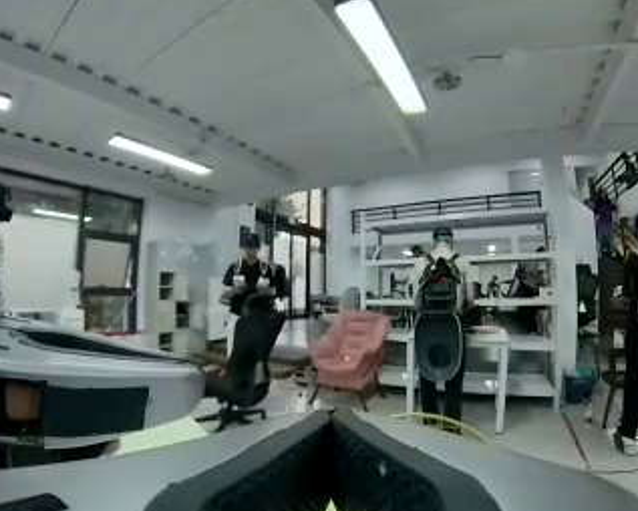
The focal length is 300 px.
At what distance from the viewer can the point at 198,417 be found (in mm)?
2276

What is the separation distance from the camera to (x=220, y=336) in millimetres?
4742

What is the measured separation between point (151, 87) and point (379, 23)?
6.532 feet

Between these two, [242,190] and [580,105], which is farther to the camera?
[242,190]

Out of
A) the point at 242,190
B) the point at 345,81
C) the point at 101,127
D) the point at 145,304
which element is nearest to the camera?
the point at 345,81

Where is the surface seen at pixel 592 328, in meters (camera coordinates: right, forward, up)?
(4.097, 3.485, -1.086)

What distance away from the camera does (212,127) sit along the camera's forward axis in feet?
9.995

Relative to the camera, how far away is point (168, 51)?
1.885 m

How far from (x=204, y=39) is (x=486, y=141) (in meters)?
3.005

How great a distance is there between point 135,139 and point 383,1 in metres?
2.397

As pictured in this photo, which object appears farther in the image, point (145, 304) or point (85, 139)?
point (145, 304)

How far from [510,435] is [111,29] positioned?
13.191ft

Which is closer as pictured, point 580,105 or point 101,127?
point 580,105

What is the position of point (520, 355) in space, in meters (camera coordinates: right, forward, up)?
(2.426, 3.127, -1.204)

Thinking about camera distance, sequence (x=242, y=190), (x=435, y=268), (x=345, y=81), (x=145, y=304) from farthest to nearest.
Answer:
(x=242, y=190), (x=145, y=304), (x=345, y=81), (x=435, y=268)

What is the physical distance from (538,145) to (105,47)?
408.6 cm

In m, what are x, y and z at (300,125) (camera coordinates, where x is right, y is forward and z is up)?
(-0.199, 3.070, 1.365)

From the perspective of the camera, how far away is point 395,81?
1.804 metres

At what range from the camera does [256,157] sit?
370.7 centimetres

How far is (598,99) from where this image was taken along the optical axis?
1.852 m

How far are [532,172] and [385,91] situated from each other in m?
7.548

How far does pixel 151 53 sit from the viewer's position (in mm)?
1888

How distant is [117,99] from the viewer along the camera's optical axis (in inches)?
87.06
